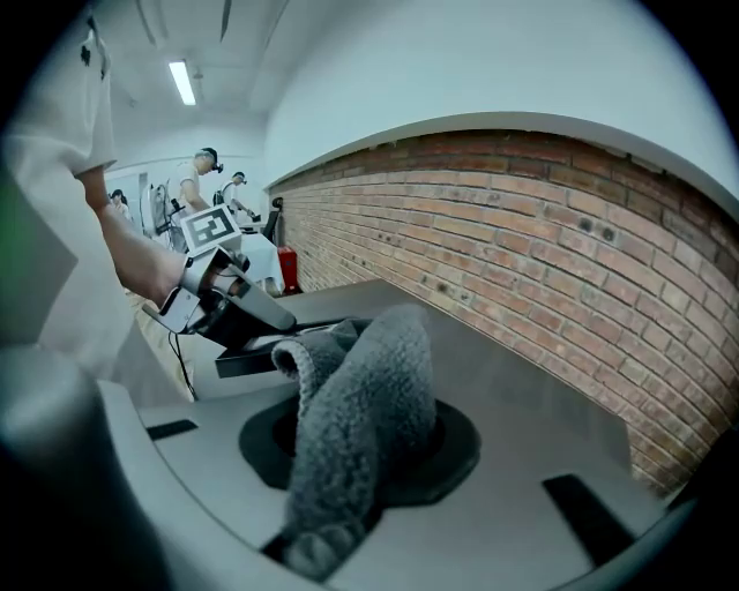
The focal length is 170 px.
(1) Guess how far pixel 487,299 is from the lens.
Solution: 538 mm
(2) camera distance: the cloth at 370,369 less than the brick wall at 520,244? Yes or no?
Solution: yes
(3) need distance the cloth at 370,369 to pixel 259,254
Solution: 1515 mm
